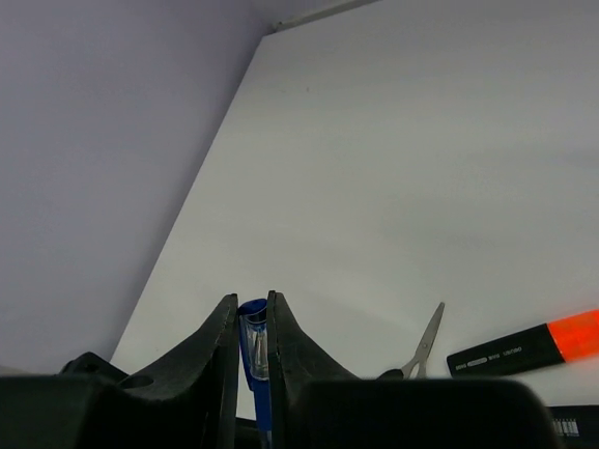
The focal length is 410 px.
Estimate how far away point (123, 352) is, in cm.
63.0
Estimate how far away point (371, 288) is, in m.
0.391
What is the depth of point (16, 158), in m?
0.533
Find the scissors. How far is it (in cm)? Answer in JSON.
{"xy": [420, 352], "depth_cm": 33.6}
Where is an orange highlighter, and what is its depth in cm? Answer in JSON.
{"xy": [570, 339], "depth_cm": 26.2}
